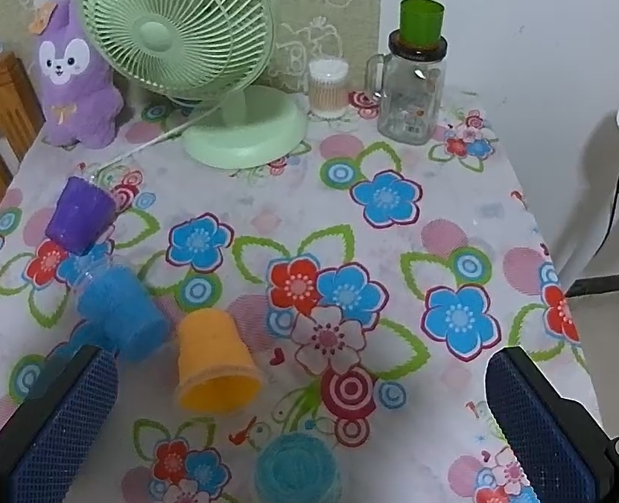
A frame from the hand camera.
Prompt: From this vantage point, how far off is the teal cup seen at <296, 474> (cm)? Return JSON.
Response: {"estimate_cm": 27.7}

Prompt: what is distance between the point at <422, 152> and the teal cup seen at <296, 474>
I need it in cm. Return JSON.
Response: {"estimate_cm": 44.0}

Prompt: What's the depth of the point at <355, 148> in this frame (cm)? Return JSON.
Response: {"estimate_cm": 59.1}

